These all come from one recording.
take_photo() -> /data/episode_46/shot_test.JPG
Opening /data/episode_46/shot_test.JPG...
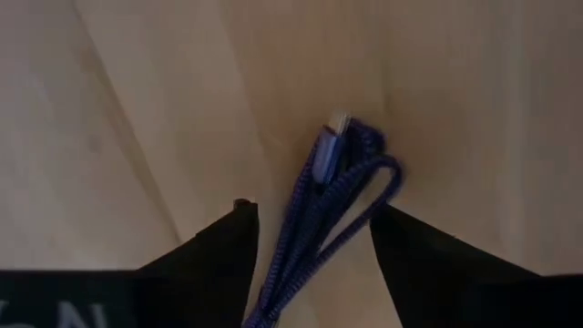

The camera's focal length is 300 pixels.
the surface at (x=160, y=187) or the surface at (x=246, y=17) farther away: The surface at (x=160, y=187).
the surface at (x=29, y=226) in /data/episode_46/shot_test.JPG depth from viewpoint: 13.1 centimeters.
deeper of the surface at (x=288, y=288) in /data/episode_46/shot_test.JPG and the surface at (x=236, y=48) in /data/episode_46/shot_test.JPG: The surface at (x=288, y=288) in /data/episode_46/shot_test.JPG.
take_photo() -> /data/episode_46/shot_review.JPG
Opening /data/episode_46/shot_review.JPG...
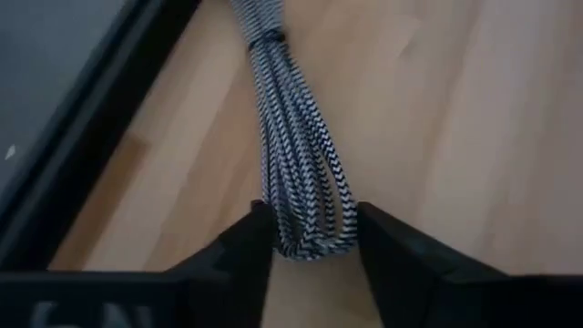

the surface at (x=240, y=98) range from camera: 13.6 centimeters.
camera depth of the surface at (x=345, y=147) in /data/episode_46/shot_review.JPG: 12.5 centimeters.
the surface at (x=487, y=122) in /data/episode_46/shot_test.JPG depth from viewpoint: 10.8 centimeters.
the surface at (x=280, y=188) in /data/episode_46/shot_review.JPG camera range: 11.0 centimeters.
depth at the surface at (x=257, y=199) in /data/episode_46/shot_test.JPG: 12.3 centimeters.
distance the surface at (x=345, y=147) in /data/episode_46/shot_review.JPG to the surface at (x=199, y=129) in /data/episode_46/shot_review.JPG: 6.9 centimeters.
